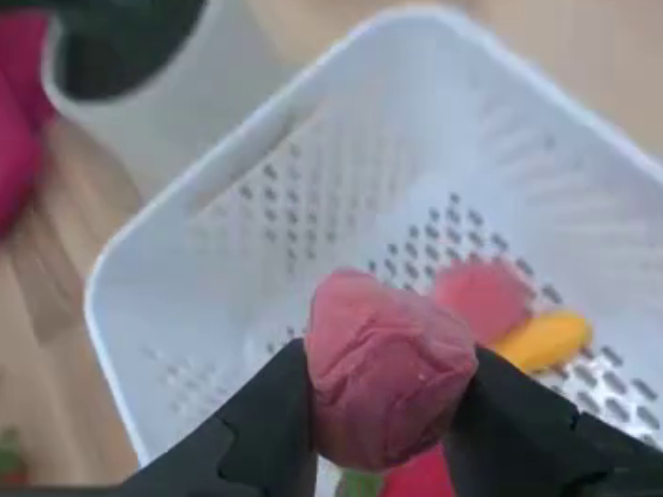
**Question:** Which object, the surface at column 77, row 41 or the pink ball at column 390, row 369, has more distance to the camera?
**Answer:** My answer is the surface at column 77, row 41.

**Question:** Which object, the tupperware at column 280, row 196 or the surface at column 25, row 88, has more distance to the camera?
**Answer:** My answer is the surface at column 25, row 88.

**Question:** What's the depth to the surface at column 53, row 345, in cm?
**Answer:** It's 30.8 cm away.

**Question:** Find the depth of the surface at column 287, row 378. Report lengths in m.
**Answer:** 0.086 m from the camera.

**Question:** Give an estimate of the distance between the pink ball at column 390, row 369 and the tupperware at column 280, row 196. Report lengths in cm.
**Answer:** approx 14.4 cm

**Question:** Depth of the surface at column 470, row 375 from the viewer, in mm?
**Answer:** The depth is 87 mm.

